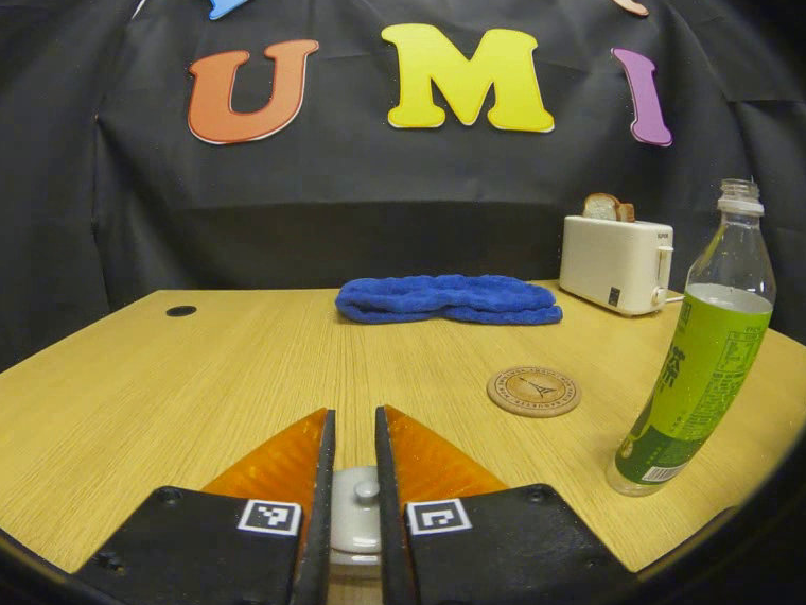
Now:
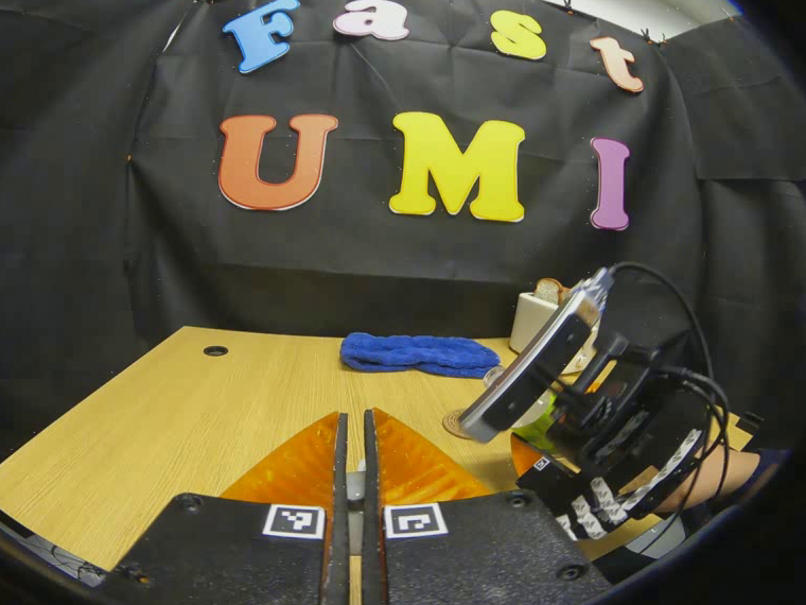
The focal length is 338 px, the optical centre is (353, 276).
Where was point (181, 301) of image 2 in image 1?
[157, 261]
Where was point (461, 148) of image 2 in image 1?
[466, 55]
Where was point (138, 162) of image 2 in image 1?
[106, 118]
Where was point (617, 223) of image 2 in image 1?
[661, 138]
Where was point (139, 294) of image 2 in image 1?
[110, 258]
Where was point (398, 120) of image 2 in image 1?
[387, 33]
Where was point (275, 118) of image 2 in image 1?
[248, 51]
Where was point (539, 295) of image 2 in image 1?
[590, 215]
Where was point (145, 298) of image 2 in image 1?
[118, 262]
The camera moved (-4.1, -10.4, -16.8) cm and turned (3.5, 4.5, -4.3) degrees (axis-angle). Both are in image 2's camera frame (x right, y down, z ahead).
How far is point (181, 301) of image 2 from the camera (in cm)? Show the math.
Same point in image 1: (157, 261)
Lens distortion: too large to triangulate
Estimated depth ≈ 79.6 cm
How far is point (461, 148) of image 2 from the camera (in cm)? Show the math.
Same point in image 1: (466, 55)
Lens distortion: too large to triangulate
Estimated depth ≈ 73.4 cm
